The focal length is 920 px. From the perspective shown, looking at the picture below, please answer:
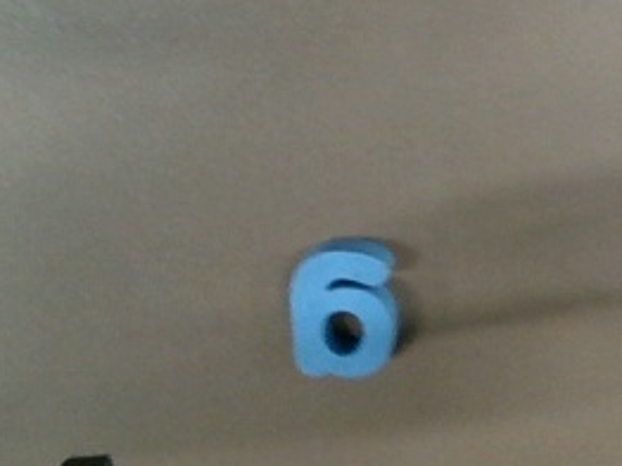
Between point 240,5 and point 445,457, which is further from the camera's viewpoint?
point 445,457

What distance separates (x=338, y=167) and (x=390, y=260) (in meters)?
0.024

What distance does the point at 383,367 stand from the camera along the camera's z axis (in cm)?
23.0

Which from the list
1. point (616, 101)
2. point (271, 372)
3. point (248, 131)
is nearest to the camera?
point (616, 101)

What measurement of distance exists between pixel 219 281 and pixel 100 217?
3.2 centimetres

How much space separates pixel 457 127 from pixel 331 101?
0.029 meters

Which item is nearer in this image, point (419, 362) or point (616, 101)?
point (616, 101)

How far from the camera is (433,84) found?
19.9 cm

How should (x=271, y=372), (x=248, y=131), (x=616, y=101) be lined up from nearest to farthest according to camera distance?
(x=616, y=101) → (x=248, y=131) → (x=271, y=372)

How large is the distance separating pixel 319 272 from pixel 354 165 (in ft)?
0.085

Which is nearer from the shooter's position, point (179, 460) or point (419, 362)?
point (419, 362)

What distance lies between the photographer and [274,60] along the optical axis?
0.671ft

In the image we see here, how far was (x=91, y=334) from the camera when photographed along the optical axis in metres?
0.243

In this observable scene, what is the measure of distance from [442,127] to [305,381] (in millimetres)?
75

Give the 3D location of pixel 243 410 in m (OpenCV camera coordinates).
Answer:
(-0.016, 0.044, 0.243)

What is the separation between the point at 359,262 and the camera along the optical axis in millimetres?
212

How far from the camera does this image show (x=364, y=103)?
204 mm

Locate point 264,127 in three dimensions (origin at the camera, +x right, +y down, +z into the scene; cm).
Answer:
(-1.0, -2.4, 21.1)

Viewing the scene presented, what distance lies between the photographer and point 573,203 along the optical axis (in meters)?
0.203

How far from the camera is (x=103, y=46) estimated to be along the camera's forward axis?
21.2 centimetres

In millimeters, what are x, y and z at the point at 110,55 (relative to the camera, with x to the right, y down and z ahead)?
(-45, -40, 212)

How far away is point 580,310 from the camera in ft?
0.699
